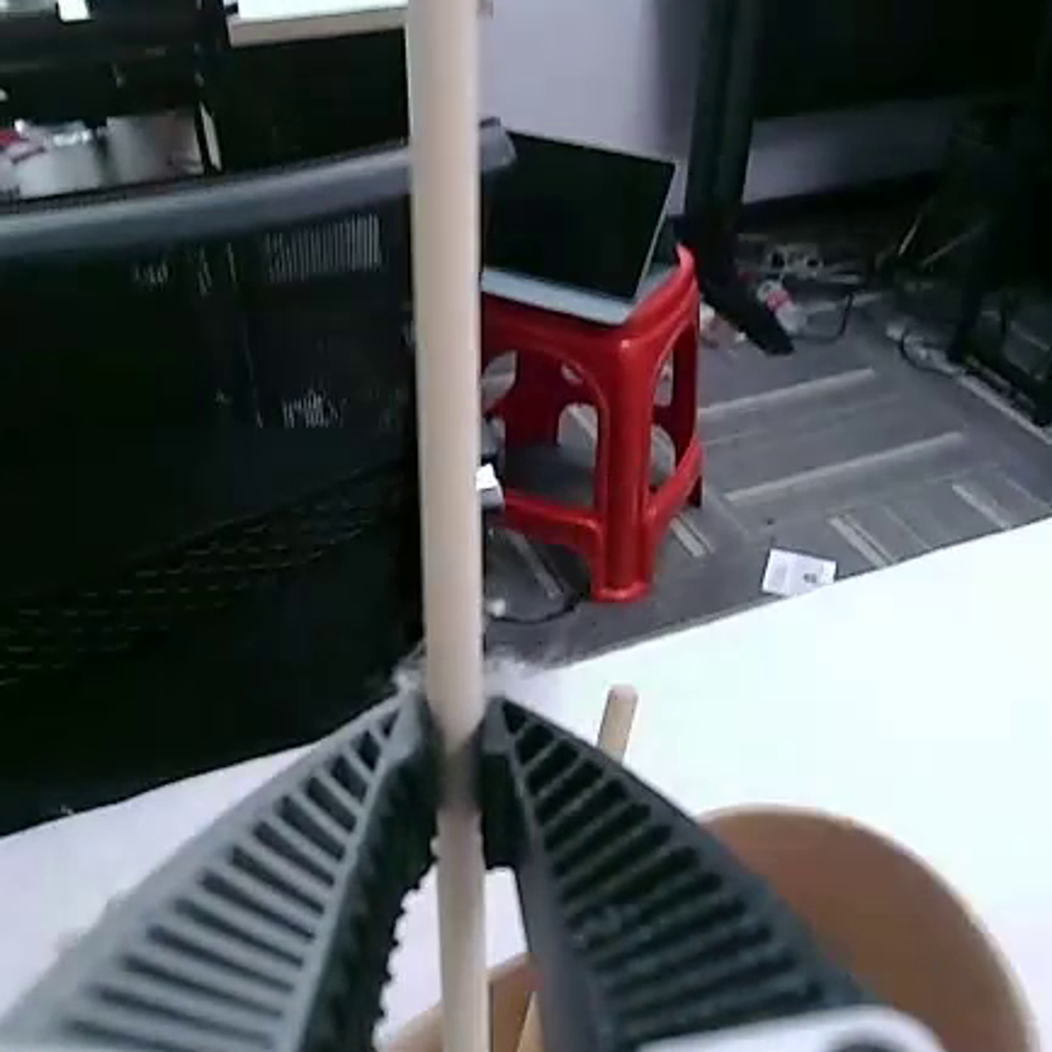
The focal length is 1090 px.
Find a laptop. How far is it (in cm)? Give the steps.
Pixel: (579, 212)
Endpoints: (566, 312), (596, 149)
Size in pixels = sqrt((596 - 566)**2 + (312 - 149)**2) = 166 px
Physical size ~ 20.3 cm
Distance = focal length * physical size / size in pixels = 1090 * 20.3 / 166 = 133.3 cm
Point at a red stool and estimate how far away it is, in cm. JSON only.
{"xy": [615, 360], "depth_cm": 135.3}
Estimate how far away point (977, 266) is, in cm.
202.7
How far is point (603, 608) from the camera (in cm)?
160.6
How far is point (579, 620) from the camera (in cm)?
158.4
